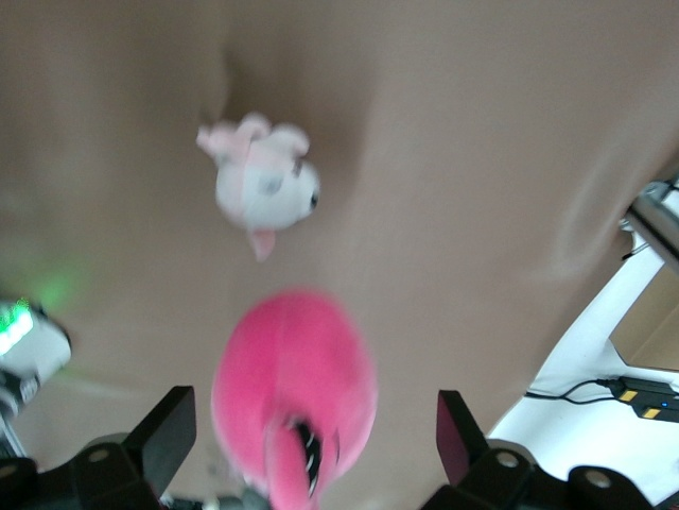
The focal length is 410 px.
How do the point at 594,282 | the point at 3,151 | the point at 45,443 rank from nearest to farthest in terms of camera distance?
1. the point at 3,151
2. the point at 594,282
3. the point at 45,443

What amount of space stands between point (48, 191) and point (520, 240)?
29.05 inches

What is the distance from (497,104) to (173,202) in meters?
0.481

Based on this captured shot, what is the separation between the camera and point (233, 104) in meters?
0.532

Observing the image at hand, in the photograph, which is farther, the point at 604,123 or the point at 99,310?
the point at 99,310

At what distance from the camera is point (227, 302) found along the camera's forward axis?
758 millimetres

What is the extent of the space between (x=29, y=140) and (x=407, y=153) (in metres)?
0.537

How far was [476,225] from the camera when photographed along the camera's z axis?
2.056 feet

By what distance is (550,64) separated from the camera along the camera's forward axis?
479 mm

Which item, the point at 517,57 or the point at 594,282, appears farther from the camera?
the point at 594,282

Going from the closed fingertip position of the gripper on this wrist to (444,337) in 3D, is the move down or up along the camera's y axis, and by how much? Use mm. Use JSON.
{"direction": "down", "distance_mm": 86}

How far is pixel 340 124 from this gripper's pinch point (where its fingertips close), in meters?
0.446

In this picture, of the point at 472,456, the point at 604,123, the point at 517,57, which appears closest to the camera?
the point at 472,456

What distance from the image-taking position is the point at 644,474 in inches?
41.22

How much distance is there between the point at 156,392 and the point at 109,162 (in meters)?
0.582

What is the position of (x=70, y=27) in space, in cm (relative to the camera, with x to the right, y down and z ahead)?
(-32.4, -27.6, 48.6)

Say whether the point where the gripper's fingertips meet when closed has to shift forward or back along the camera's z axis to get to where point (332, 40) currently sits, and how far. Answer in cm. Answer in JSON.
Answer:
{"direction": "forward", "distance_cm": 31.3}

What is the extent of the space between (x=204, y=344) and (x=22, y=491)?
2.550ft

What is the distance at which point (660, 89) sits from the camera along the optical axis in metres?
0.492

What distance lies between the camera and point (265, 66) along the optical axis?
0.500 meters

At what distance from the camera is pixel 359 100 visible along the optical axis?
519 mm

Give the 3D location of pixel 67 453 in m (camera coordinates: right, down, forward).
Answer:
(-0.791, 0.556, 1.171)

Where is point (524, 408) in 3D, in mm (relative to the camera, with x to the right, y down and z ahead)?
(403, 330, 905)

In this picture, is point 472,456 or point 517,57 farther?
point 517,57

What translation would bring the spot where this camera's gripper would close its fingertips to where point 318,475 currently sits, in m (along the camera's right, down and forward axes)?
(-0.005, 0.073, 0.092)

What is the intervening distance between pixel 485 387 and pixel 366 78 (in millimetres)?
668

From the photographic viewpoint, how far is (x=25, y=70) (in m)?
0.521
